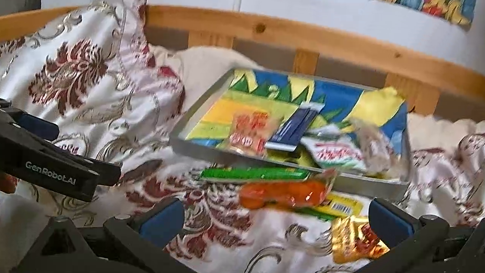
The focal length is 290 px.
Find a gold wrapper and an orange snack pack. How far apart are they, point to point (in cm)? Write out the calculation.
Gold wrapper: pixel (354, 241), depth ≈ 29.2 cm
Orange snack pack: pixel (308, 193), depth ≈ 30.9 cm
Offset across the image ≈ 7.5 cm
Depth offset = 30.9 - 29.2 = 1.7 cm
Distance = sqrt(offset across the image^2 + depth offset^2) = sqrt(7.5^2 + 1.7^2) = 7.7 cm
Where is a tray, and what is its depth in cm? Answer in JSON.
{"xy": [348, 182], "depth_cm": 35.7}
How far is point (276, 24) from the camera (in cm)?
56.3
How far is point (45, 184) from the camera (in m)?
0.123
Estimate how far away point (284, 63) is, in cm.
59.2
